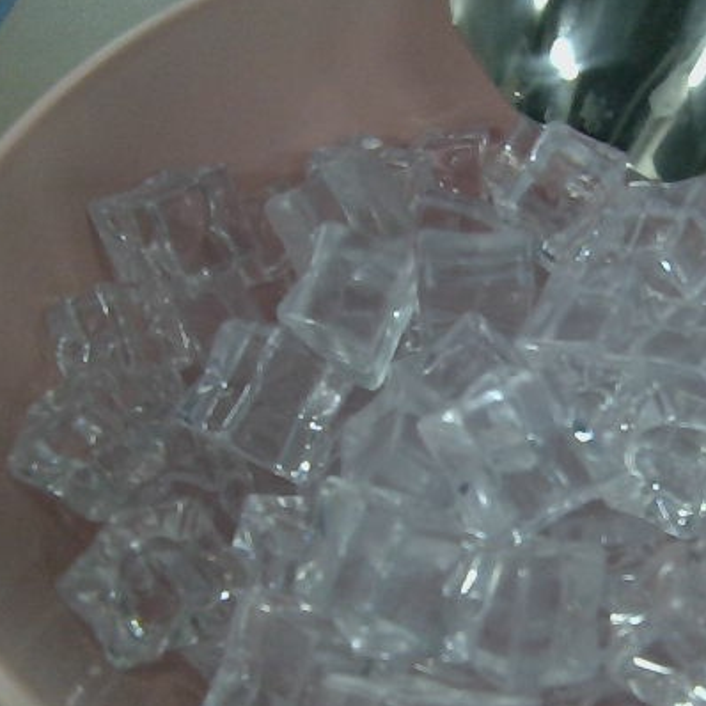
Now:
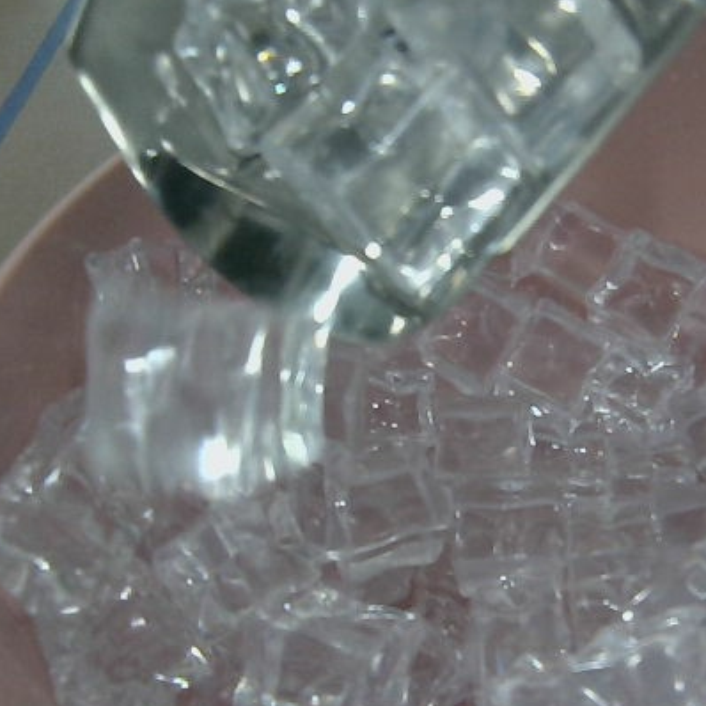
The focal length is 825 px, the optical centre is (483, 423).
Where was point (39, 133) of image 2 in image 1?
[1, 74]
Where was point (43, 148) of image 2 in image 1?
[5, 87]
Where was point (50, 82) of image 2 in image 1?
[12, 24]
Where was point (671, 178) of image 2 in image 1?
hidden
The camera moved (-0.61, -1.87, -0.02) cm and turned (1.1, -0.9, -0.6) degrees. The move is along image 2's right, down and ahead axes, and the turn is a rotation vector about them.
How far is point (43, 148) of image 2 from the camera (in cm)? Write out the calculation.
Same point in image 1: (5, 87)
Lens distortion: small
Corrected for the turn = (5, 87) rotated by (-1.1, 0.9, 0.6) degrees = (29, 103)
Parallax in y = 103 − 148 = -45 px
Pixels from centre = 103 − 423 = -320 px
Depth = (focal length × move down − pixels from centre × move ahead) ÷ parallax = (825 × (-1.87) − (-320) × (-0.02)) ÷ (-45) = (-1542.75 − 6.4) ÷ (-45) = -1549.15 ÷ (-45) = 34.4 cm
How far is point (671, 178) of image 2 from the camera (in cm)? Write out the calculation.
Same point in image 1: hidden, so can't triangulate
Estimated depth ≈ 21.2 cm
